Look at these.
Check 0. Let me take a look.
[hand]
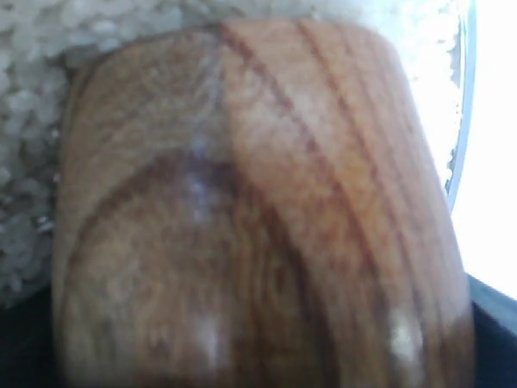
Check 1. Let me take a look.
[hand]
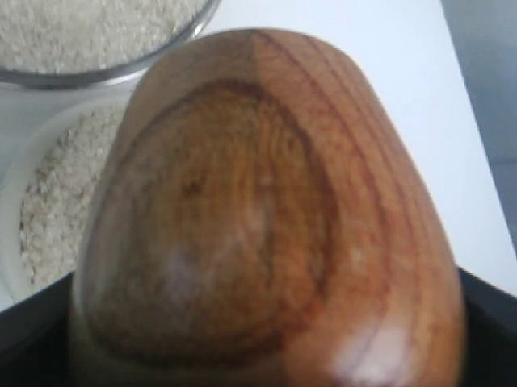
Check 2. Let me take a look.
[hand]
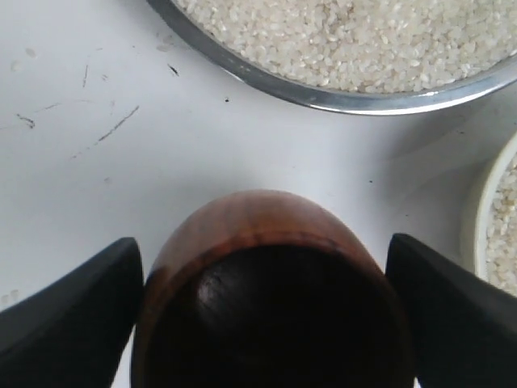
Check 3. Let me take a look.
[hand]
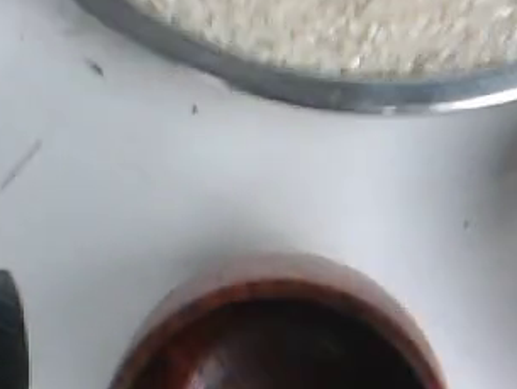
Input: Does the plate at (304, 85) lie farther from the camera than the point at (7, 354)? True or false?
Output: True.
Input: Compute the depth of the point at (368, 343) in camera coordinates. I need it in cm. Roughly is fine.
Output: 20 centimeters.
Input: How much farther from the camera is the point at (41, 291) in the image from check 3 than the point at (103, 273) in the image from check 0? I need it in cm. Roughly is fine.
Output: 15 centimeters.
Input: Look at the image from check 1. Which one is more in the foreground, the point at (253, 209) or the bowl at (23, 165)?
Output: The point at (253, 209).
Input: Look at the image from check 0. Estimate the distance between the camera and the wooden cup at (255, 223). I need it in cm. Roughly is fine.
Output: 6 centimeters.
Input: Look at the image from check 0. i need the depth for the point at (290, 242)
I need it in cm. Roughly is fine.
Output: 6 centimeters.
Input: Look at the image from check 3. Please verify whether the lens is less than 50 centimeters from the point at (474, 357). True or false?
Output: True.
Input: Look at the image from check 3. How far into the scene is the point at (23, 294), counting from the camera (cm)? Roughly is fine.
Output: 22 centimeters.
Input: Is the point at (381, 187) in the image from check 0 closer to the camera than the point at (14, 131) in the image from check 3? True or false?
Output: True.
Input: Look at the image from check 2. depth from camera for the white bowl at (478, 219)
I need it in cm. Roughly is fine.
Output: 14 centimeters.
